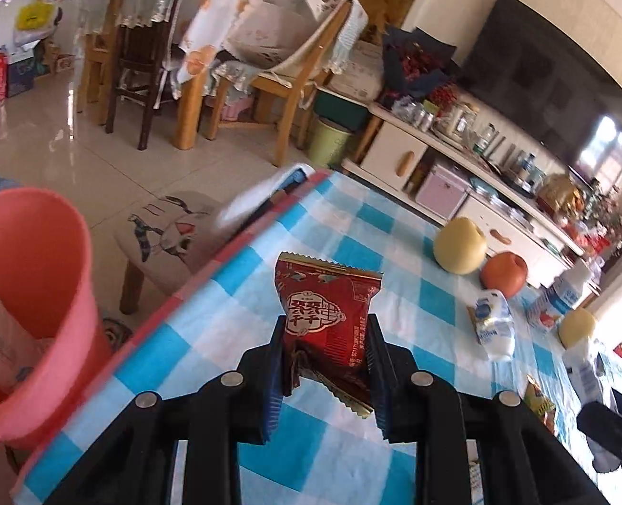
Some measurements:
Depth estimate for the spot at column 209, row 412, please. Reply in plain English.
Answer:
Somewhere near 65 millimeters.
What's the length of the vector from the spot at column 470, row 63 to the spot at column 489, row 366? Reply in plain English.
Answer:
The distance is about 1569 millimeters.
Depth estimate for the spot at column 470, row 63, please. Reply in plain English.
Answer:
Somewhere near 1144 millimeters.
